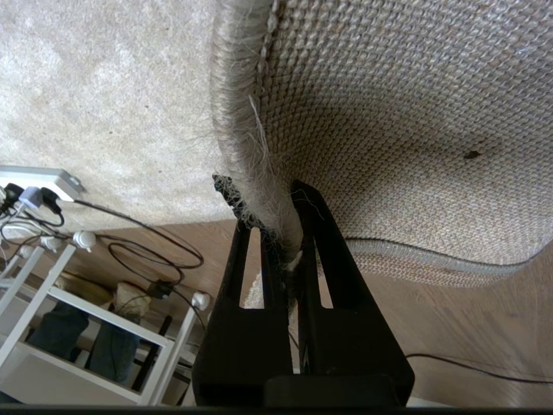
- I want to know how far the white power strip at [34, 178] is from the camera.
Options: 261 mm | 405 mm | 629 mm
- 629 mm
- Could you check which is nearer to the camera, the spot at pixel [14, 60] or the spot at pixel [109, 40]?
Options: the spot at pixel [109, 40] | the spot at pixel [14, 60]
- the spot at pixel [109, 40]
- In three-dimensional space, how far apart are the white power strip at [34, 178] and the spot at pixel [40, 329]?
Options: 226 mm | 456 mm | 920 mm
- 920 mm
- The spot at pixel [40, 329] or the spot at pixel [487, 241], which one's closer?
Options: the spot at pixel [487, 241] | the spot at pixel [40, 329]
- the spot at pixel [487, 241]
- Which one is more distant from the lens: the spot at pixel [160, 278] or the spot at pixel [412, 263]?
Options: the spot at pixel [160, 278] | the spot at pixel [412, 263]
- the spot at pixel [160, 278]
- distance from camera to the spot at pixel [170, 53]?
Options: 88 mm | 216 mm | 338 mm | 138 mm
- 338 mm
